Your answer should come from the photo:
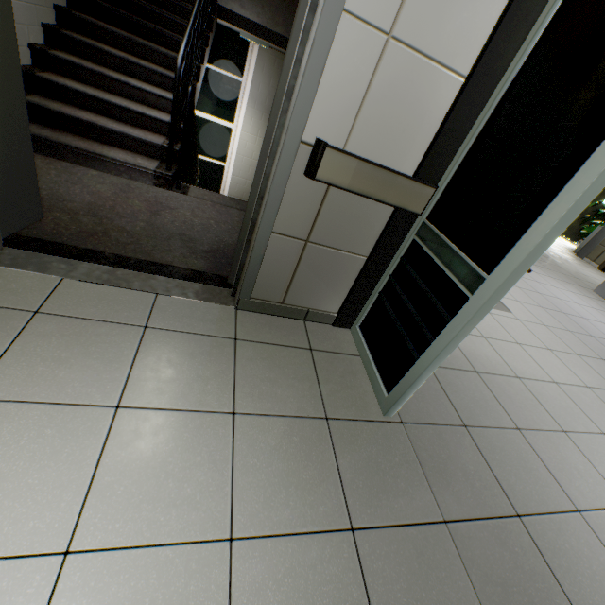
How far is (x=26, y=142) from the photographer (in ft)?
5.82

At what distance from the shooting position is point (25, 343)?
4.53ft

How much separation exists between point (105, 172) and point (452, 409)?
3.66 metres

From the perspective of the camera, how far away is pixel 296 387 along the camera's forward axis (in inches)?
68.2

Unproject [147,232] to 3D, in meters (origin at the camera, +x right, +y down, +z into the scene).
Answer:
(-1.23, -0.56, 2.41)

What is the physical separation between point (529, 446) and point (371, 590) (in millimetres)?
1567

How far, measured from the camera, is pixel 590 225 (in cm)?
1134

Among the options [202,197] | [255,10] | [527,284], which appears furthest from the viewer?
[527,284]

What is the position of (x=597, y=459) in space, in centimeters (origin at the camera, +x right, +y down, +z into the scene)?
(212, 113, 217)

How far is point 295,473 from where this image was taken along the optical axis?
4.44ft

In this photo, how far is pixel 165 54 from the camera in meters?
3.57

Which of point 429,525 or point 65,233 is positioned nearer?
point 429,525

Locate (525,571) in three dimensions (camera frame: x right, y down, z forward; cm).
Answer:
(101, 122, 137)

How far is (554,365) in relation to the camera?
10.2 feet

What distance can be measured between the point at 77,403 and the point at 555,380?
372cm

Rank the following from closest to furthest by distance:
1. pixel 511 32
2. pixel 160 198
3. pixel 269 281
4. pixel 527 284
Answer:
1. pixel 511 32
2. pixel 269 281
3. pixel 160 198
4. pixel 527 284

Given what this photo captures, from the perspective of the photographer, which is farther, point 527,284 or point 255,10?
point 527,284

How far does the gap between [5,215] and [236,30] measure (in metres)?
5.57

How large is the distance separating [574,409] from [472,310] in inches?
86.1

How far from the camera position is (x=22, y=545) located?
0.91 meters

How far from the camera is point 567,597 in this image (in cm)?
135

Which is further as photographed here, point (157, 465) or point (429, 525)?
point (429, 525)

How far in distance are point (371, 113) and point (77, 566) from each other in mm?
2060
